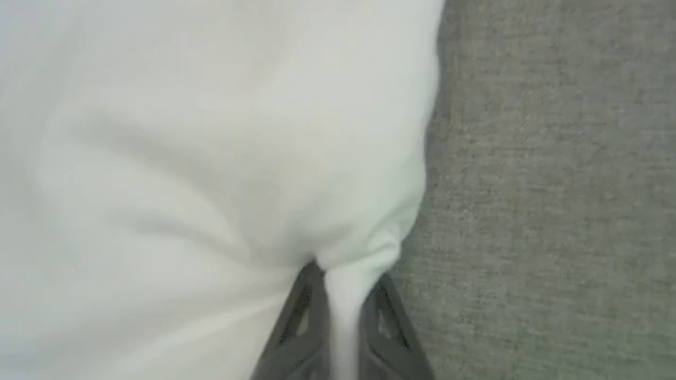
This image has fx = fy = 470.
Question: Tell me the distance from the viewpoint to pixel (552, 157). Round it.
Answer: 0.09 metres

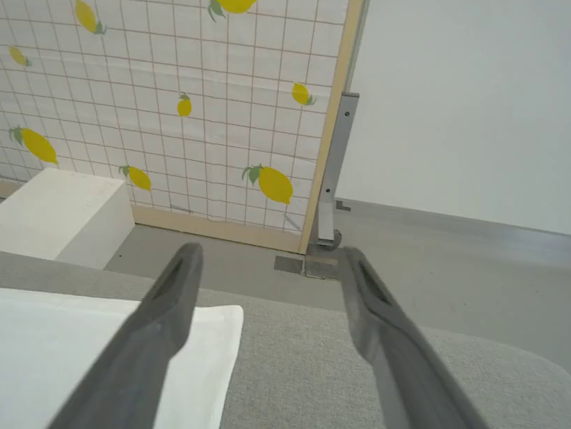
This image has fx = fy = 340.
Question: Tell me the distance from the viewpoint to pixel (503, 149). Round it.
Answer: 0.84 metres

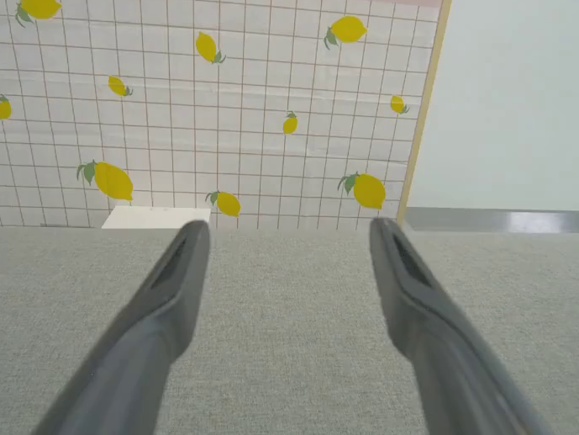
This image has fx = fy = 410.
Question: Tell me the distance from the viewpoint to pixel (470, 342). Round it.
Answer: 0.08 metres

